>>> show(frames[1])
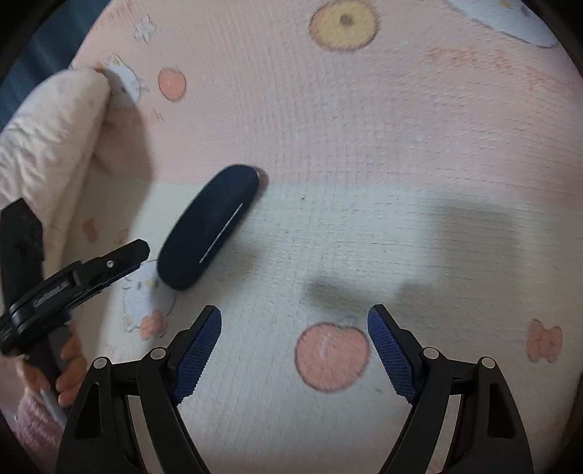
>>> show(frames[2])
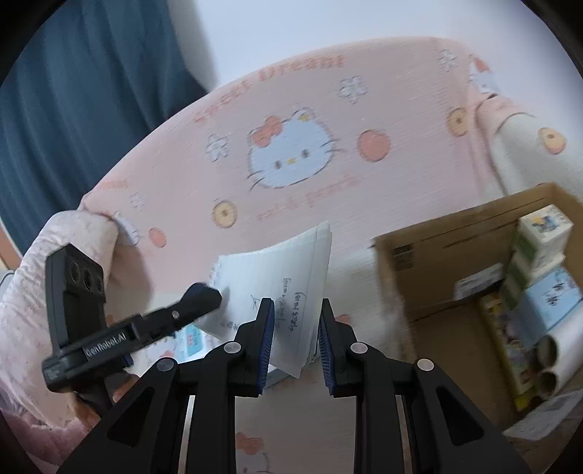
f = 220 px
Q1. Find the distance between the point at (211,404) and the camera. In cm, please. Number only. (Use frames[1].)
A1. 14.8

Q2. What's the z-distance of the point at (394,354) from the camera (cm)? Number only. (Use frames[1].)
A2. 8.0

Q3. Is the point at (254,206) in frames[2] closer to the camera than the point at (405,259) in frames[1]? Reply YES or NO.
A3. NO

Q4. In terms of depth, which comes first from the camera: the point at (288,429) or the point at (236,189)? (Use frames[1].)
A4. point at (288,429)

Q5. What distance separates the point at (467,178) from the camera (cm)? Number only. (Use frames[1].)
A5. 15.7

